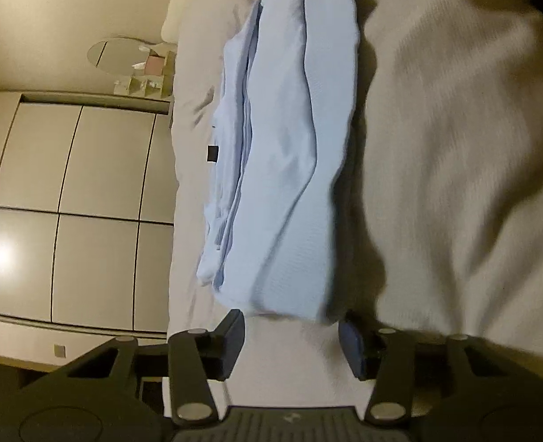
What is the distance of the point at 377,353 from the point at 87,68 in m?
2.81

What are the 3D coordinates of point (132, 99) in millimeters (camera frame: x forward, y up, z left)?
(2510, 1030, 1179)

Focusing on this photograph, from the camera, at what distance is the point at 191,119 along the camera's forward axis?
3.198 feet

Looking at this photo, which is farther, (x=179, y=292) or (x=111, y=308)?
(x=111, y=308)

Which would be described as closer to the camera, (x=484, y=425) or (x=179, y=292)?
(x=484, y=425)

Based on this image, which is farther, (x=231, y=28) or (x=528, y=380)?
(x=231, y=28)

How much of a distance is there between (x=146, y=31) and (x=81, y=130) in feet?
3.40

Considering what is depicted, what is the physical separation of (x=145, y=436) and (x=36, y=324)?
2.65 m

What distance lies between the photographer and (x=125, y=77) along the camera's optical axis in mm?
2293

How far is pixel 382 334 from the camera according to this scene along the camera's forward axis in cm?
9.9

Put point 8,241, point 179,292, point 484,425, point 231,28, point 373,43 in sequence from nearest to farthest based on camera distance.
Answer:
point 484,425
point 373,43
point 231,28
point 179,292
point 8,241

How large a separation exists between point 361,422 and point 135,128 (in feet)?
9.28

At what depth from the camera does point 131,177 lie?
7.927 ft

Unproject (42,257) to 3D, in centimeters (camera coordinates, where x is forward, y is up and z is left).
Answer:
(206.1, -24.3, 173.6)

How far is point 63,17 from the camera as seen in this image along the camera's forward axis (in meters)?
1.55

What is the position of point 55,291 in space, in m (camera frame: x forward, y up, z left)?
(2.042, -0.491, 1.609)

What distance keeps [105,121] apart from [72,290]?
136.8 cm

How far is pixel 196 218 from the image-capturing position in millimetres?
773

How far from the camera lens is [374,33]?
138mm

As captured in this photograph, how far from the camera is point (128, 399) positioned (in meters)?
0.06

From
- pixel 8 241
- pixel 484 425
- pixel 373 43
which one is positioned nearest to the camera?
pixel 484 425

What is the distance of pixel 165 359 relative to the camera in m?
0.09

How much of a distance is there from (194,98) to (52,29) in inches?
70.64
